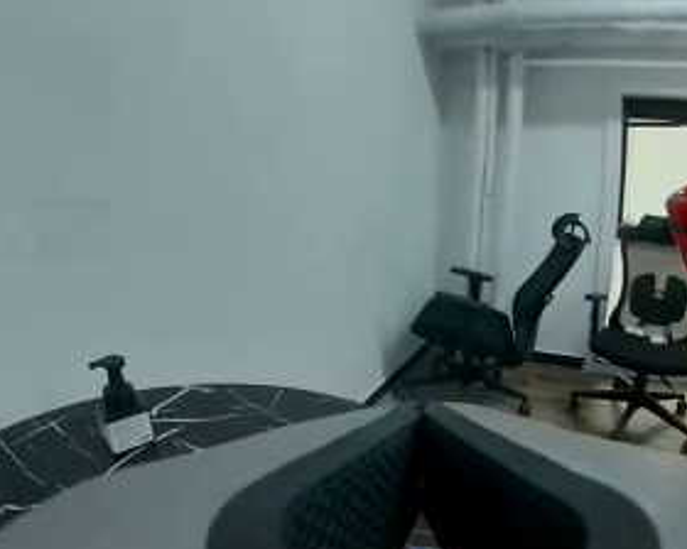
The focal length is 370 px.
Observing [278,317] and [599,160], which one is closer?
[278,317]

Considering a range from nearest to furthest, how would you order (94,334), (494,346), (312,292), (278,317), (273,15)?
(94,334) < (273,15) < (278,317) < (312,292) < (494,346)

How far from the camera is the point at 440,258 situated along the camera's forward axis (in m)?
2.296

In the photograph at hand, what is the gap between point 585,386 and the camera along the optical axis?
188.3 cm

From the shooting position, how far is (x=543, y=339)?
6.869 feet

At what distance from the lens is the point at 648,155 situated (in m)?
1.619

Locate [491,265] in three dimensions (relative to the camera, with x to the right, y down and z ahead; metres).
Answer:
(0.842, -0.035, 2.006)

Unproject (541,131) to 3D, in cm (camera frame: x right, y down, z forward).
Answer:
(114.9, -83.6, 185.8)

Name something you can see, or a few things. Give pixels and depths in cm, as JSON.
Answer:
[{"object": "pump bottle", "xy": [109, 403], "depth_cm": 51.9}]

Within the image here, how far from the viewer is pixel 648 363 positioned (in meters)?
1.211

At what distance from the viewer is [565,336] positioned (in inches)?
79.79

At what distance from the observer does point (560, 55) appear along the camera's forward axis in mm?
1675

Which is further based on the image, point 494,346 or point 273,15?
point 494,346

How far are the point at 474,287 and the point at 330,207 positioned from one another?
113.1cm

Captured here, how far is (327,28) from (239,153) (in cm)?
58.8

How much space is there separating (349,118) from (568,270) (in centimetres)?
110.3

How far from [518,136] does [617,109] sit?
63.7 cm

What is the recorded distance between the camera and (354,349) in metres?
1.587
